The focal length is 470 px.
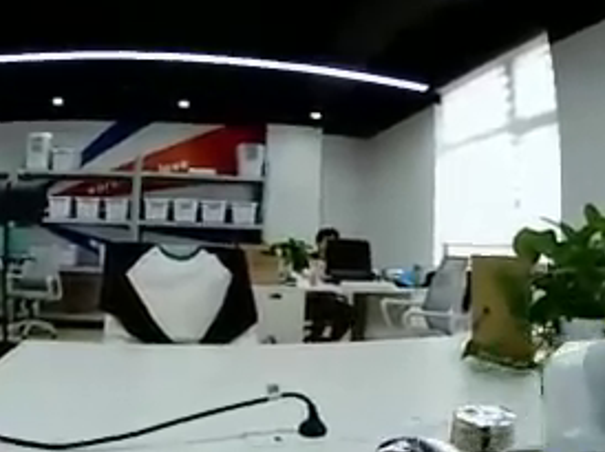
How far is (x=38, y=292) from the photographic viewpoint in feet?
13.089

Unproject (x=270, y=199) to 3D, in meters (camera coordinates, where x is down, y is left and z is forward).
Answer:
(-0.303, 0.362, 5.265)

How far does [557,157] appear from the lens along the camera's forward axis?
2.875 m

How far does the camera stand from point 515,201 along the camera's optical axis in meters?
3.314

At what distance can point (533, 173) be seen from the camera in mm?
3131

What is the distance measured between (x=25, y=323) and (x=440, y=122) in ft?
15.058

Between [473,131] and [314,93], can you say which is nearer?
[473,131]

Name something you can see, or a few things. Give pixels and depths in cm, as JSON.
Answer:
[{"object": "potted plant", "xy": [588, 272], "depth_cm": 80.3}]

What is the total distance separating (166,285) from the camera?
128.4 cm

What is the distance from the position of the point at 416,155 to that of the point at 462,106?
0.858m

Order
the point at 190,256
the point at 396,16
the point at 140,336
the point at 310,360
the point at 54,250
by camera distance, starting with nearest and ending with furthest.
the point at 310,360, the point at 140,336, the point at 190,256, the point at 396,16, the point at 54,250

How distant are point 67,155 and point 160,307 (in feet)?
14.191

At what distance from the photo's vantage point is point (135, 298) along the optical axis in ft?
3.981

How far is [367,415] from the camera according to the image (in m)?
0.645

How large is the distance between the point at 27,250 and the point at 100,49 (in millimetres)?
1769

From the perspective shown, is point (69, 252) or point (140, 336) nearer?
point (140, 336)

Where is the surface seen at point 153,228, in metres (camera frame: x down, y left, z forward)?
(0.009, 1.598, 4.814)

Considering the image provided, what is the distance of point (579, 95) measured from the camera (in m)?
2.579
